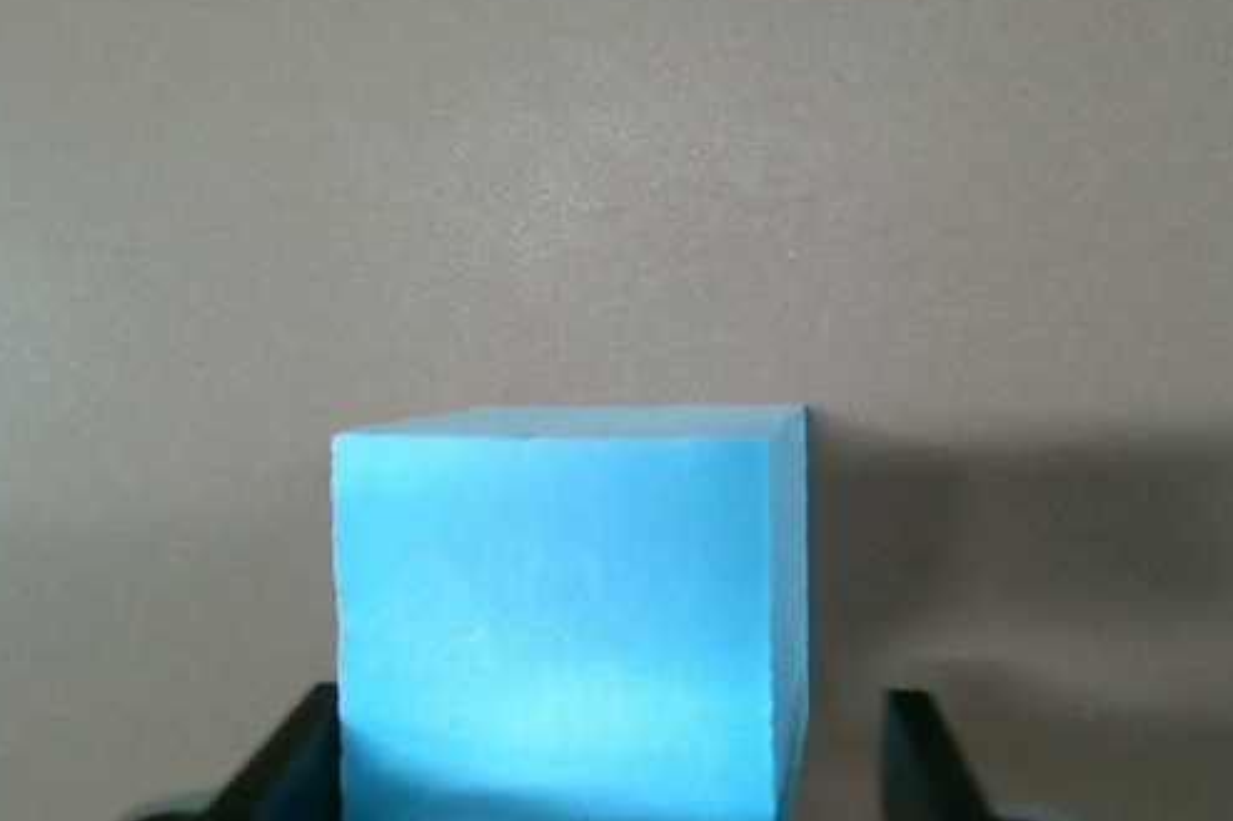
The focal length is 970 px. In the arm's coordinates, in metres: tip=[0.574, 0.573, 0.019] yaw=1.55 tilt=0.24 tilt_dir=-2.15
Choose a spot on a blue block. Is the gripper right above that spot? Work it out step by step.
Blue block: pixel (565, 627)
Spot straight below the gripper: (631, 717)
Error right in the picture ≈ 0.002 m
Error up in the picture ≈ 0.025 m
Picture right, in the arm's axes = (cos(yaw), sin(yaw)) = (cos(1.55), sin(1.55)) = (0.021, 1.000)
Picture up, in the arm's axes = (-sin(yaw), cos(yaw)) = (-1.000, 0.021)
Move = error right × picture right + error up × picture up = 0.002 × (0.021, 1.000) + 0.025 × (-1.000, 0.021) = (-0.025, 0.003) m
Goal = tip + move = (0.574, 0.573) + (-0.025, 0.003) = (0.549, 0.576) m
Length of the move = √((-0.025)² + 0.003²) = 0.025 m
Lined up (within 0.02 m)? 0.025 ≥ 0.02, so no
